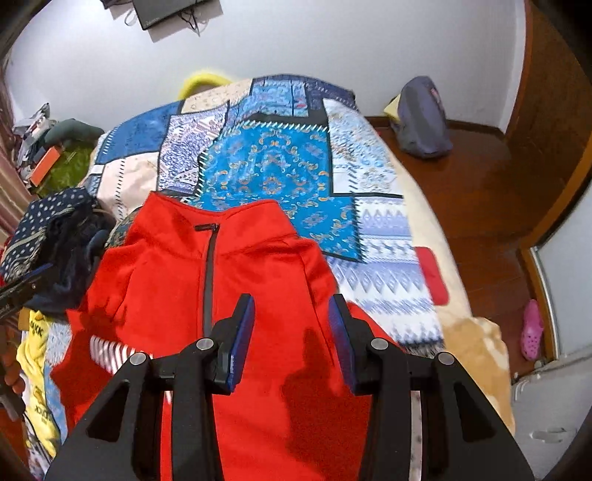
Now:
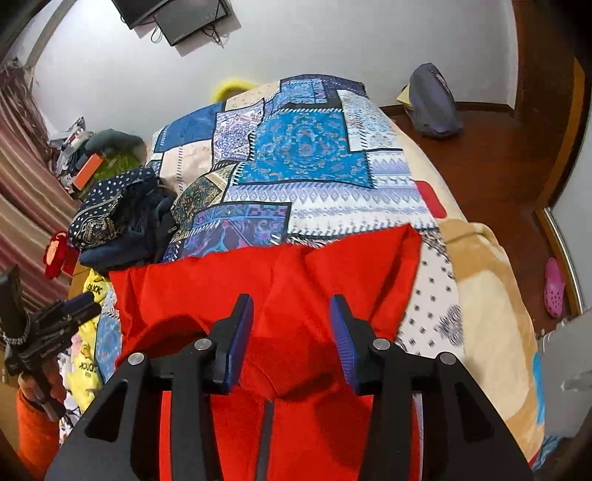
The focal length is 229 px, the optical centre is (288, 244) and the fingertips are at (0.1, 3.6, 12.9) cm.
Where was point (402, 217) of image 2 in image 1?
[398, 321]
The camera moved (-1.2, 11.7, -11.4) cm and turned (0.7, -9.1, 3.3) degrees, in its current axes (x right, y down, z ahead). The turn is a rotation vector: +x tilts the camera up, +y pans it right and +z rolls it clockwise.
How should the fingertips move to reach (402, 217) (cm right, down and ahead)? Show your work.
In image 1: (398, 321)
Lens distortion: too large to triangulate
Depth ≈ 30.7 cm
Right of the camera ≈ 16.8 cm
Down from the camera ≈ -4.0 cm
From the fingertips = (right, down, depth) - fingertips = (16.8, -4.0, 30.7) - (0.1, 3.6, 12.9) = (16.7, -7.6, 17.8) cm
Between the fingers? no
